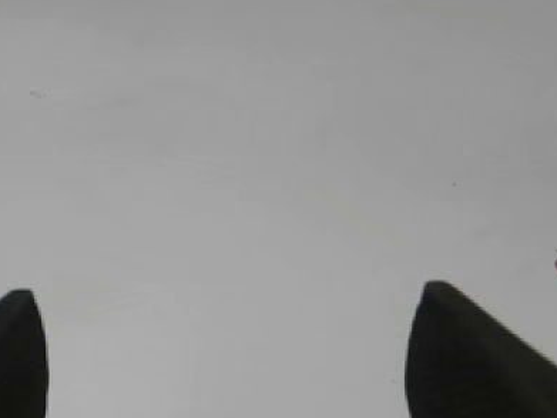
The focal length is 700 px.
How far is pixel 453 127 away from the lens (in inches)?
17.18

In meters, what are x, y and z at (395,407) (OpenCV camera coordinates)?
(0.055, 0.093, 0.335)

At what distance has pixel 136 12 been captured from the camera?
1.620ft

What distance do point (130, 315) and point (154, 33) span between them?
8.52 inches

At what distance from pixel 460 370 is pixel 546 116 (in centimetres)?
37.8

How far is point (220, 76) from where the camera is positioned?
459mm

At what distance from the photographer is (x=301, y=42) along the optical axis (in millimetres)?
479

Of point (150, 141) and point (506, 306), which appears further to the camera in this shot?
point (150, 141)

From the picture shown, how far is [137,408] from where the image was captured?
33.1 centimetres

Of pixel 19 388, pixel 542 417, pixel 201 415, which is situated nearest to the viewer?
pixel 542 417

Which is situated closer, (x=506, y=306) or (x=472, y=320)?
(x=472, y=320)

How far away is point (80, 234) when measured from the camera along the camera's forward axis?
0.385 meters

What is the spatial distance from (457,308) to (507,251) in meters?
0.293

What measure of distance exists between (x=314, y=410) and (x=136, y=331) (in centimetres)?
9.7

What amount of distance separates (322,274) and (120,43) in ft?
0.732

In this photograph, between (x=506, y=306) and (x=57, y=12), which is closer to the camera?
(x=506, y=306)

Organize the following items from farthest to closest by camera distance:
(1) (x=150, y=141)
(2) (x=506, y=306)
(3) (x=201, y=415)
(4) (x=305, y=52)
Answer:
(4) (x=305, y=52) > (1) (x=150, y=141) > (2) (x=506, y=306) > (3) (x=201, y=415)

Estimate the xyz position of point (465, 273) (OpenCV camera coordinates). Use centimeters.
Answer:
(9.8, 3.4, 37.7)

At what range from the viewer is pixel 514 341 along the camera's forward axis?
0.330 ft

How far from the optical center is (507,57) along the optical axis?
47.2cm

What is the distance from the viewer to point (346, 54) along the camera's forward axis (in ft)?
1.550

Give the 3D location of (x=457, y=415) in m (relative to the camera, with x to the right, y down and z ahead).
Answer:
(0.026, 0.030, 0.103)

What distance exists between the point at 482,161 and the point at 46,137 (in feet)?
0.867
